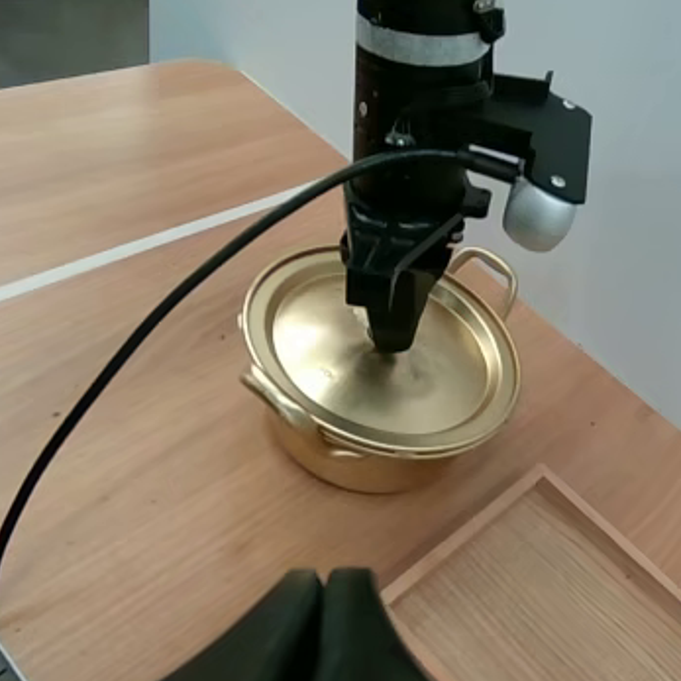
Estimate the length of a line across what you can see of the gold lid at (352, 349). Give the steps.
Real span: about 16.6 cm
Endpoints: (242, 322), (516, 389)
Span in pixels = sqrt((516 - 242)^2 + (389 - 322)^2) = 282 px
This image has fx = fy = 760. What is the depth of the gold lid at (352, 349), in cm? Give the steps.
Depth = focal length * real span / span in pixels = 760 * 16.6 / 282 = 44.7 cm
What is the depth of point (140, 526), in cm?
41.3
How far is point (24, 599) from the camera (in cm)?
37.1
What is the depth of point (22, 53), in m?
1.840
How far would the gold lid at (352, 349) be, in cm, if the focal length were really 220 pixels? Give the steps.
Depth = focal length * real span / span in pixels = 220 * 16.6 / 282 = 13.0 cm
